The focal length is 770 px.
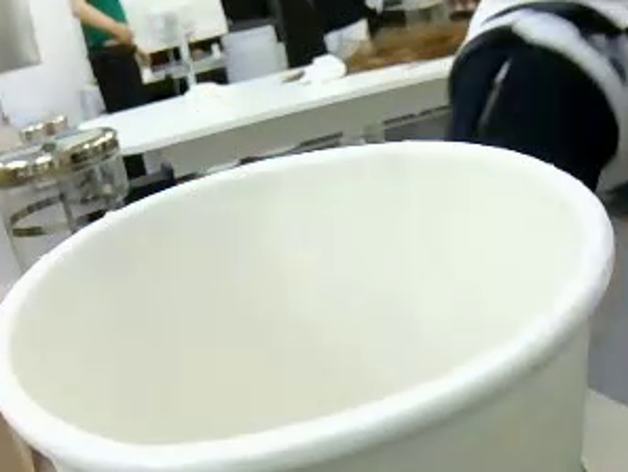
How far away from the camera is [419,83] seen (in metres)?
1.661

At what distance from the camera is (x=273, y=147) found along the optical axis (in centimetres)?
157.6

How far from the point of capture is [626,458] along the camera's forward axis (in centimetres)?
153.2

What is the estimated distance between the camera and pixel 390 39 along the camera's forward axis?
1.972 meters

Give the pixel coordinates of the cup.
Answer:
[318, 432]

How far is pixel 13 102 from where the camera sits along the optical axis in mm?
5901

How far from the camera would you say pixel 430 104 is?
5.533 feet

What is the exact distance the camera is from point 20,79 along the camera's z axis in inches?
232.26
